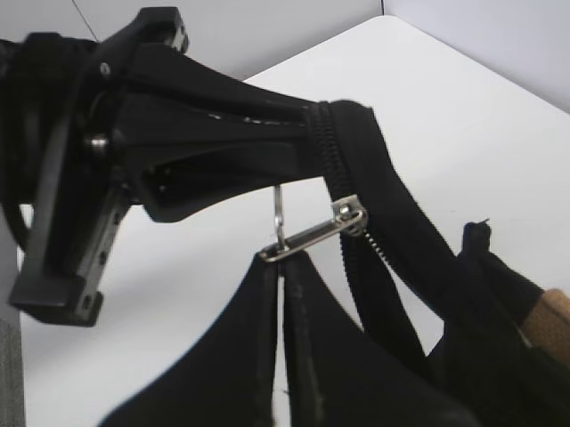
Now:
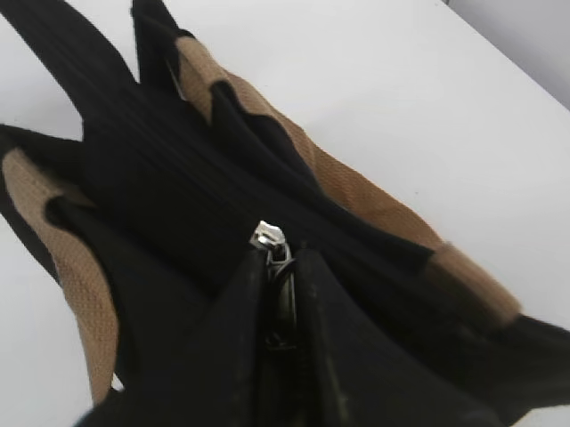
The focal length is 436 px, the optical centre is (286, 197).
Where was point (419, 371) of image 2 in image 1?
on the gripper
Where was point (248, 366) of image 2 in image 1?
on the gripper
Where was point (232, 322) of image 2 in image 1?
on the gripper
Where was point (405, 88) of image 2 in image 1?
out of view
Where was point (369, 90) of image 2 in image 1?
out of view
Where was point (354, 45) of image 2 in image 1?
[558, 214]
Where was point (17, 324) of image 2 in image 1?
out of view
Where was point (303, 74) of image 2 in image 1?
[506, 245]
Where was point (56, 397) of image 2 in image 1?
out of view
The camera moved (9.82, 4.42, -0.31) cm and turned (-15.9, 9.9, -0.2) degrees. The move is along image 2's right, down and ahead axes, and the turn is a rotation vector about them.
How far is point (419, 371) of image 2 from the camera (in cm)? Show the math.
In image 1: it moves with the camera, so can't triangulate
Estimated depth ≈ 6.8 cm
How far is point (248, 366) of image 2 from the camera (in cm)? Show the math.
In image 1: it moves with the camera, so can't triangulate
Estimated depth ≈ 7.0 cm
